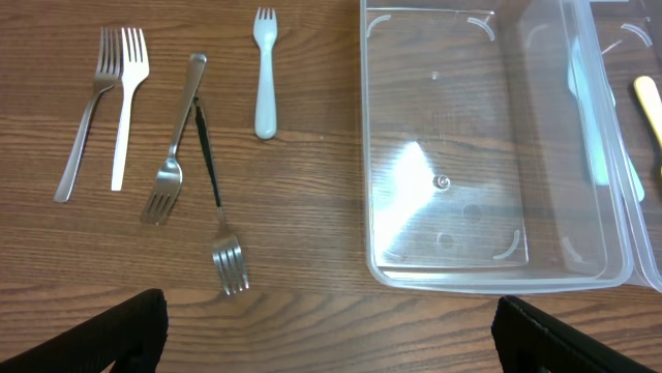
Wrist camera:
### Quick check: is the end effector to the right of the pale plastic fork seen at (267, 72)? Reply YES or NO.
YES

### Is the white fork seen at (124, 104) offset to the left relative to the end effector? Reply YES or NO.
YES

